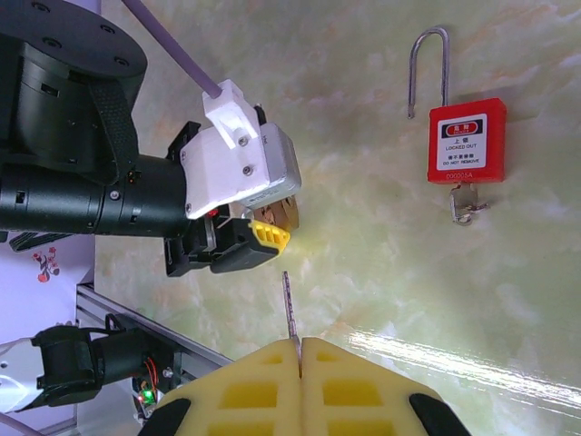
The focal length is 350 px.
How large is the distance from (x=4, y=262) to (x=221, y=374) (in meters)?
0.776

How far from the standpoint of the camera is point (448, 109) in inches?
8.23

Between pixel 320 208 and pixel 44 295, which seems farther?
pixel 44 295

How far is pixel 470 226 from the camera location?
0.219m

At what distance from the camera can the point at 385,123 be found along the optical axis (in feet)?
0.851

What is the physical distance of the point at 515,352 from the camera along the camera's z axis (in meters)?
0.201

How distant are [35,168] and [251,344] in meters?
0.252

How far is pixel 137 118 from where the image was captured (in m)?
0.545

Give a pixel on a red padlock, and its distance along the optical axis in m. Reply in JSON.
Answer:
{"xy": [466, 141], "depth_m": 0.202}

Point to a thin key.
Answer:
(288,305)

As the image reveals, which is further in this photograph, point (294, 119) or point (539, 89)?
point (294, 119)

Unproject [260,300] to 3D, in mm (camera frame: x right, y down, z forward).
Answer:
(-32, 80, 348)

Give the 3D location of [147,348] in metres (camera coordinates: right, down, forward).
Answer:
(-0.202, 0.180, 0.488)

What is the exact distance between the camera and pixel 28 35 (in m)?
0.136

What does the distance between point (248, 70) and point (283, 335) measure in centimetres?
26.8

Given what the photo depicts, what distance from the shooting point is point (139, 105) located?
1.780 ft

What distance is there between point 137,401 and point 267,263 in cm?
37.1

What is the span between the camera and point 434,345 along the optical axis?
23.3 cm

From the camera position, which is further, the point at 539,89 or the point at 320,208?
the point at 320,208
